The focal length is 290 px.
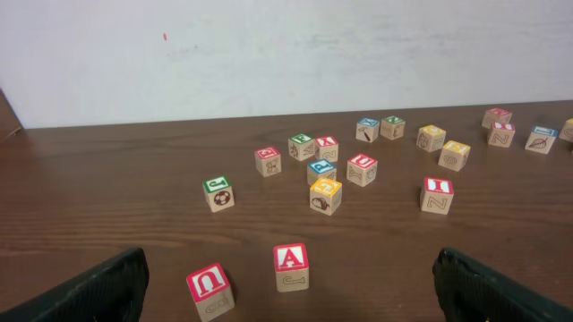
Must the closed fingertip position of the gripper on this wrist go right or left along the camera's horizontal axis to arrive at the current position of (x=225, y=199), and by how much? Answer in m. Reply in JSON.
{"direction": "left", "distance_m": 0.079}

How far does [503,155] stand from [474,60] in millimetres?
236

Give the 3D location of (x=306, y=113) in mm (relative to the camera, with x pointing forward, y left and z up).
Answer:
(624, -39, 104)

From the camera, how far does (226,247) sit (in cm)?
31.9

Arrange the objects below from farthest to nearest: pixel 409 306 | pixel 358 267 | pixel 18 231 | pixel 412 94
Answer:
pixel 412 94 → pixel 18 231 → pixel 358 267 → pixel 409 306

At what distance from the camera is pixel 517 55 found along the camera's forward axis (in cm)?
57.5

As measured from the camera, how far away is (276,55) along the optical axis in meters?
0.56

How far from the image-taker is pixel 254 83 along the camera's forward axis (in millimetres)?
588

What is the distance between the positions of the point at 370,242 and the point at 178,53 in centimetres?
48.3

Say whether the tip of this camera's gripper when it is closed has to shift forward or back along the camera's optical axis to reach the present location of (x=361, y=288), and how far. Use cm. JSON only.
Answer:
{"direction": "forward", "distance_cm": 17.4}

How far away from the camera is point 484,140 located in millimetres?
489

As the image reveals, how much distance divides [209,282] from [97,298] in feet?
0.61

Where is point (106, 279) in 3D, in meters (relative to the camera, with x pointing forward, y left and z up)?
(0.077, 0.049, -0.032)

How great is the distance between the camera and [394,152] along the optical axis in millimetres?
469

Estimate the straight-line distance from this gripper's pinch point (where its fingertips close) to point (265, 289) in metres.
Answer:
0.20

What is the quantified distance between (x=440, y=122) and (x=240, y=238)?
446 millimetres

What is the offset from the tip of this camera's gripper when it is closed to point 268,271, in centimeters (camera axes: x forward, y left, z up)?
(19.4, 1.9, -7.6)

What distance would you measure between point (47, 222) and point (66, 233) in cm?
4.2

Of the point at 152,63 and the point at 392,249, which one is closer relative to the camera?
the point at 392,249

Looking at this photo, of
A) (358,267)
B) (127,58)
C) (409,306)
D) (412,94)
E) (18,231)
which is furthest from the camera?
(412,94)

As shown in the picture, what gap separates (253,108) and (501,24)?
1.657ft

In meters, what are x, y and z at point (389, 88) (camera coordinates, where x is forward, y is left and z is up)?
(0.602, -0.208, 0.151)

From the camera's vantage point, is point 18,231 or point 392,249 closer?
point 392,249

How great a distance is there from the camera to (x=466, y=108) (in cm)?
60.6

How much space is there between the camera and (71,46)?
1.772ft

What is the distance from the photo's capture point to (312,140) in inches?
18.00
